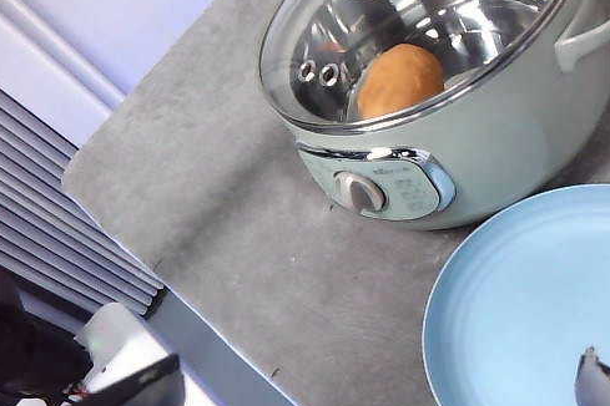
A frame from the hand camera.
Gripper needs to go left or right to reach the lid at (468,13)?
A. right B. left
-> A
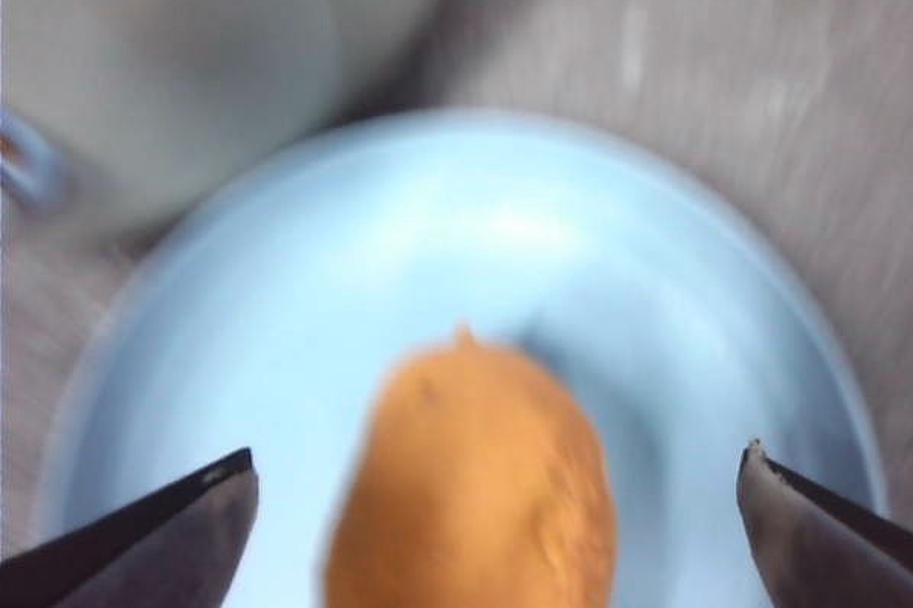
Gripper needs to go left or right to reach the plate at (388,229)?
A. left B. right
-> A
